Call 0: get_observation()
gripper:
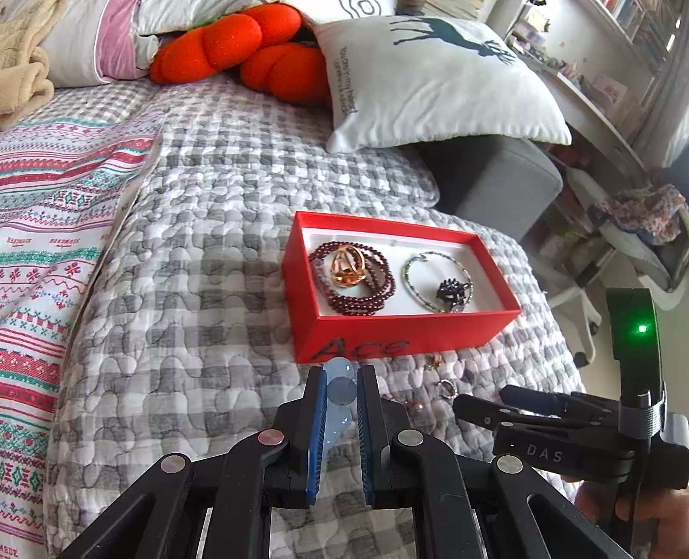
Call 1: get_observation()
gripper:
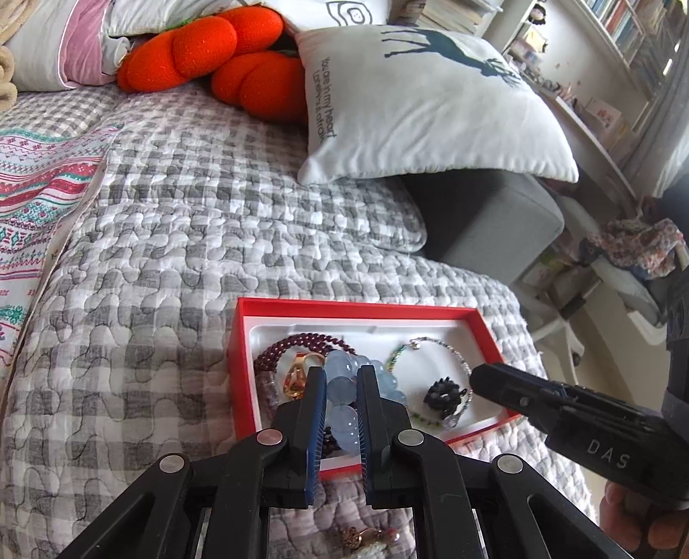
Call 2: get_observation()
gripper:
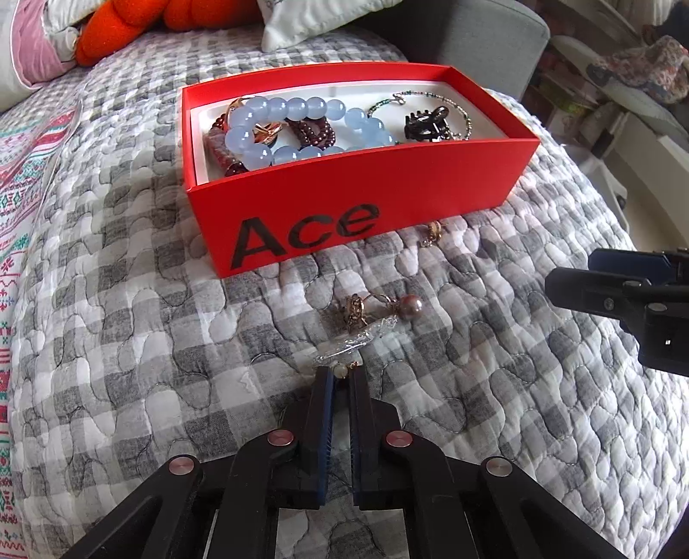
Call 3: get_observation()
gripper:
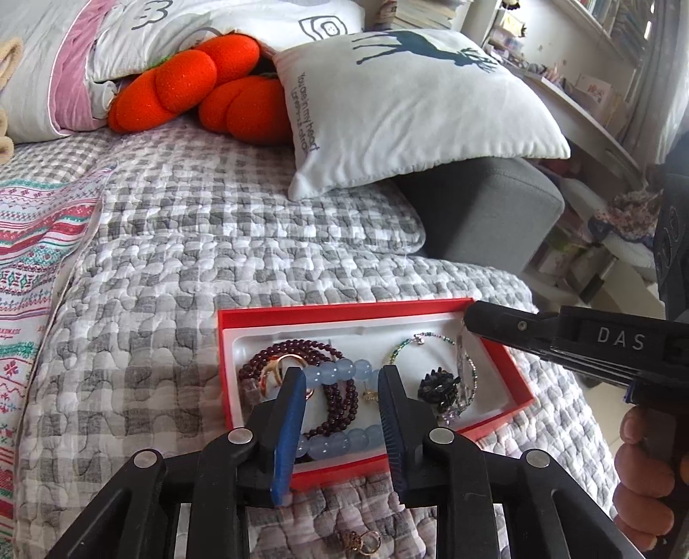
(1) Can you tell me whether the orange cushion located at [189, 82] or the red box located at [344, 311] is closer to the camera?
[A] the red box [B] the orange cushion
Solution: [A]
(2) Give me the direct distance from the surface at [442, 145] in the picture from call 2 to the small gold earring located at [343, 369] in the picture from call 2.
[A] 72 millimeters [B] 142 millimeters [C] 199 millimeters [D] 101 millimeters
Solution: [D]
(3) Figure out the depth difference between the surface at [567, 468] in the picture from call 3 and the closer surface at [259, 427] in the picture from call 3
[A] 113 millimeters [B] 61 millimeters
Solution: [A]
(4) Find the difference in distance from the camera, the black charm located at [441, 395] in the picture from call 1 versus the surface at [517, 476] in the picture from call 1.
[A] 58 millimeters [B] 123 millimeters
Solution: [B]
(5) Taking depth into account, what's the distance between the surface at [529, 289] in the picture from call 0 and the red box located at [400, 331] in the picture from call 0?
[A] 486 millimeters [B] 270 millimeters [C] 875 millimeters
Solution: [B]
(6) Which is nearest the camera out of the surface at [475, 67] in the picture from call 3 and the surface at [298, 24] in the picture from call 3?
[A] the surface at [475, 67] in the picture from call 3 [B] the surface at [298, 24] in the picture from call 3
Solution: [A]
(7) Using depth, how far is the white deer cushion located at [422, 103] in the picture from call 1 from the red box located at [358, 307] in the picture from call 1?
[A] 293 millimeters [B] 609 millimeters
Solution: [A]
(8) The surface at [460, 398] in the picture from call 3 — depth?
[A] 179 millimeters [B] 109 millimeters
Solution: [A]
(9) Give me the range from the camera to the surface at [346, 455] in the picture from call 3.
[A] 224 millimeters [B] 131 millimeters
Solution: [B]
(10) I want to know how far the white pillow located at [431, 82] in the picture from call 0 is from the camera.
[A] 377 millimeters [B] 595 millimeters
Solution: [A]
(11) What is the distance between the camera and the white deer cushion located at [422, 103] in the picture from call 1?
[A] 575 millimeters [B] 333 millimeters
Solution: [B]
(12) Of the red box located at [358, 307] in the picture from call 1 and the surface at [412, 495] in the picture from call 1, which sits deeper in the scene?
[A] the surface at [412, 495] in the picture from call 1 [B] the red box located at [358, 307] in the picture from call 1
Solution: [B]
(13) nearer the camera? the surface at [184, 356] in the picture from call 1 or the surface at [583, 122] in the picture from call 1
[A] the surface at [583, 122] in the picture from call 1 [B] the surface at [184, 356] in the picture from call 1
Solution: [B]
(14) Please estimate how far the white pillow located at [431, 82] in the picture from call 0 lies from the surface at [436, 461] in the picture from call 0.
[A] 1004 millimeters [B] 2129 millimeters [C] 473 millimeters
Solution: [C]
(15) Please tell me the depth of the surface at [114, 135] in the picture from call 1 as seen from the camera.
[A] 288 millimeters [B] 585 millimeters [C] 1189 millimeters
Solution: [A]
